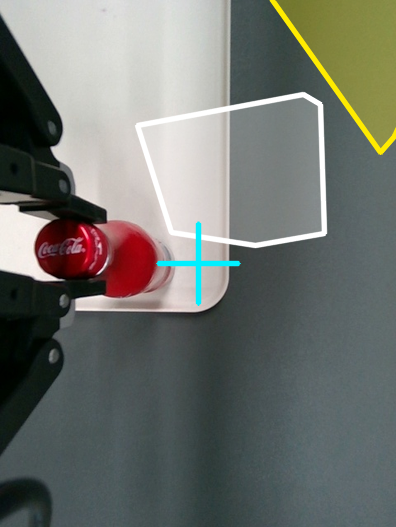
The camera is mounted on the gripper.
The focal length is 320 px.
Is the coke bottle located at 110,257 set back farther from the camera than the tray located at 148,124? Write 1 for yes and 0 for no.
0
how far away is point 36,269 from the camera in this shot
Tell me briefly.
31.5 centimetres.
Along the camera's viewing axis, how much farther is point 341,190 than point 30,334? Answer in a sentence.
Depth difference is 22.2 centimetres.
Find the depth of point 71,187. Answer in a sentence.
I'd say 11.9 centimetres.
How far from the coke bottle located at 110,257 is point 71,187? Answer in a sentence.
I'd say 4.5 centimetres.
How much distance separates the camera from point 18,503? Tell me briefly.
31.4 centimetres, roughly.
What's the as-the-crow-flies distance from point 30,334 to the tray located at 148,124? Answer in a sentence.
I'd say 27.4 centimetres.
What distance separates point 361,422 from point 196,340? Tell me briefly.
About 18.7 centimetres apart.
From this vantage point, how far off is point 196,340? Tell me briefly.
31.6 centimetres or so.
